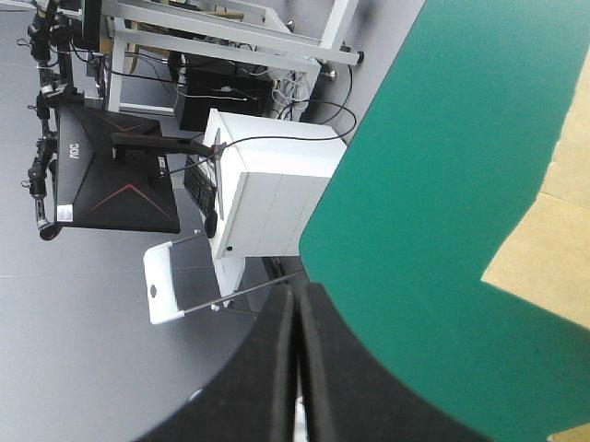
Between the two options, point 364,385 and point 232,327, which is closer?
point 364,385

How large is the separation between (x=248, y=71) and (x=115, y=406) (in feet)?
5.642

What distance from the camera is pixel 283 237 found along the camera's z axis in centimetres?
184.0

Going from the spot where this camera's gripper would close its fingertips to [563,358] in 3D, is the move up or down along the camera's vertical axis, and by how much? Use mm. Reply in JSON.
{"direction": "down", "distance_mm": 88}

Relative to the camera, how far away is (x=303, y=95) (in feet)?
7.280

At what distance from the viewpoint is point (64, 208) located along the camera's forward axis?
5.048 feet

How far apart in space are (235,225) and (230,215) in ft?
0.183

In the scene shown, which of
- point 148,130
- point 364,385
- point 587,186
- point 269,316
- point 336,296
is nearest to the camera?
point 364,385

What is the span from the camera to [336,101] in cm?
221.3

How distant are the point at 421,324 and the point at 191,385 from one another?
1941 mm

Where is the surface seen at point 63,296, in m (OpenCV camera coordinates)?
(-1.144, 0.489, 2.307)

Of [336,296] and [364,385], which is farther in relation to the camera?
[336,296]

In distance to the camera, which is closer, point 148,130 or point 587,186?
point 587,186

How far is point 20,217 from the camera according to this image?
258.4 centimetres

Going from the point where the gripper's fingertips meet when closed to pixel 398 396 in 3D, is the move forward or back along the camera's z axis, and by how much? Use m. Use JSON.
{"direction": "back", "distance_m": 0.052}

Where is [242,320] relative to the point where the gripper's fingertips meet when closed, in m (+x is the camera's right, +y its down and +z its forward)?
(-0.266, 0.638, 2.375)

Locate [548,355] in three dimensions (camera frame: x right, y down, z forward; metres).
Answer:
(0.196, 0.121, 0.352)

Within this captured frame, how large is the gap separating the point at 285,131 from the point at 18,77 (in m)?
2.687

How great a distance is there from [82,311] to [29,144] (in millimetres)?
1383

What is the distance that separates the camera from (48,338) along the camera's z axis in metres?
2.131

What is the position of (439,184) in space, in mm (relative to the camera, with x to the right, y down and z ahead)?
(149, -14, 459)

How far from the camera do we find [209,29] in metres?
2.095

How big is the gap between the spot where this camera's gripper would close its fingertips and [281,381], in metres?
0.046

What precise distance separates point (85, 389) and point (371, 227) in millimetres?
1934

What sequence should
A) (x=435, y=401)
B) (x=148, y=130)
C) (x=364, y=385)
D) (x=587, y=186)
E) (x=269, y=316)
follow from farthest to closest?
(x=148, y=130) → (x=435, y=401) → (x=587, y=186) → (x=269, y=316) → (x=364, y=385)

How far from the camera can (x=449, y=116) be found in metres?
0.451

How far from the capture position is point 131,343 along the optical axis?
2.223m
